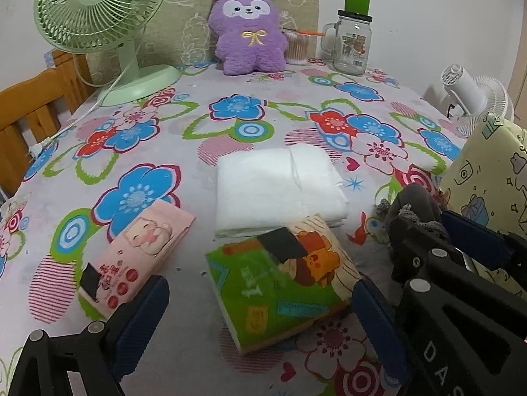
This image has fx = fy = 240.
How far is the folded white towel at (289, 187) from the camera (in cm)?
17.1
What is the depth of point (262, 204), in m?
0.15
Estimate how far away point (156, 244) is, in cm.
14.4
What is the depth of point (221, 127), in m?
0.25
